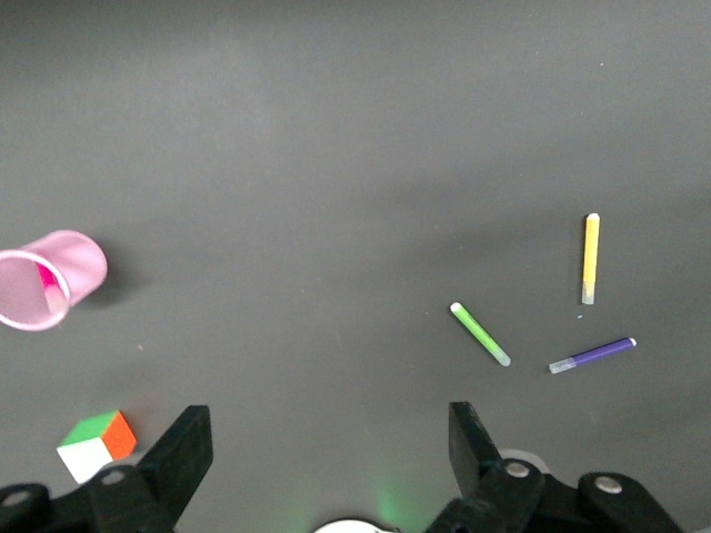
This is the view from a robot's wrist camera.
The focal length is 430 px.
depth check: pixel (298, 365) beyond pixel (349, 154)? yes
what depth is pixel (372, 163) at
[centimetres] 53.4 cm
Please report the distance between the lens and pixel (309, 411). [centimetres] 64.8 cm
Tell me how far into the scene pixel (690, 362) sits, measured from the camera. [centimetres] 67.2 cm
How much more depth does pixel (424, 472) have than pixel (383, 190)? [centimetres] 15.7 cm
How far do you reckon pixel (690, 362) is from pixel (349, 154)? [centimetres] 62.3 cm
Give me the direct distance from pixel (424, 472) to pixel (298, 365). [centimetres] 28.7 cm
